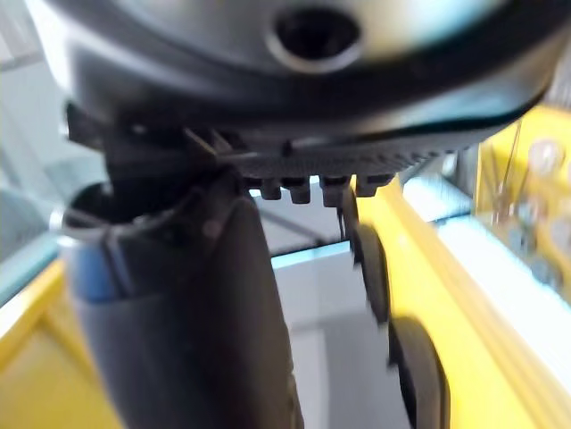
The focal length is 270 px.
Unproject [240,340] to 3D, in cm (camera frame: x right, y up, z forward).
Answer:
(-1.1, -2.7, 6.1)

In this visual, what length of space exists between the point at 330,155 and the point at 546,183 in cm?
101.2

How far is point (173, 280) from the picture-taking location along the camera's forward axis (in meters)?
0.048

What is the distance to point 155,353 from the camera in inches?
2.01

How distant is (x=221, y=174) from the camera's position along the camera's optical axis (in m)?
0.062

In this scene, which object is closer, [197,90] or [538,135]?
[197,90]

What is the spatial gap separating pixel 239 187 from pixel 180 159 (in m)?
0.015

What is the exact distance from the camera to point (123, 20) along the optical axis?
0.142ft

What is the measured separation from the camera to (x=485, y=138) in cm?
6.9

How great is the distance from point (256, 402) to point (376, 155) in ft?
0.227

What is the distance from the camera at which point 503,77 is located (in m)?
0.050

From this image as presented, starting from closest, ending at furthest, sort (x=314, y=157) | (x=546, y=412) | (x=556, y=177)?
(x=314, y=157), (x=546, y=412), (x=556, y=177)

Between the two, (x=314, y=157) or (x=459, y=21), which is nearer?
(x=459, y=21)

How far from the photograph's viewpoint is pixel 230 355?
59mm

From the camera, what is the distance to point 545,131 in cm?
74.0

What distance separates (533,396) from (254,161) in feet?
0.839

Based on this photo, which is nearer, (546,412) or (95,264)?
(95,264)

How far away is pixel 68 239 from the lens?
0.043m

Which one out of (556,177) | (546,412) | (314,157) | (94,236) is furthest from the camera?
(556,177)

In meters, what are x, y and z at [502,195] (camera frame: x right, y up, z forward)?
(0.762, 0.086, 0.972)

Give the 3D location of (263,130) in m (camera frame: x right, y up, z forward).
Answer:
(-0.006, 0.019, 0.058)

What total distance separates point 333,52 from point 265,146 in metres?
0.024
